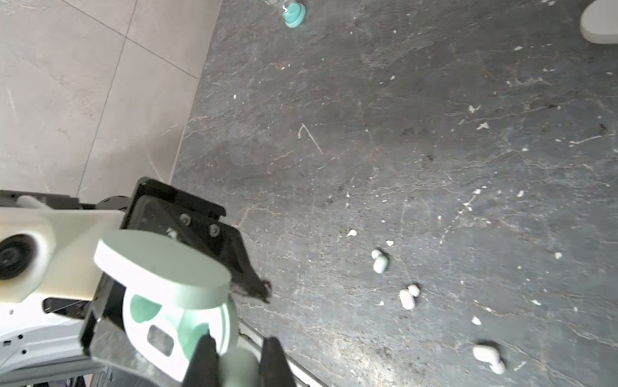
Q1. How far is point (367, 239) from me, looking through this camera (inches)? No need to be exact.
A1. 19 inches

Q2. What's nearer the camera in this picture, point (113, 0) or point (418, 40)?
A2. point (418, 40)

Q3. Point (577, 55) or point (192, 24): which one is nearer the camera?
A3. point (577, 55)

Q4. How much distance lies between point (418, 40) and point (603, 107), point to point (inches)? No need to be exact.
A4. 8 inches

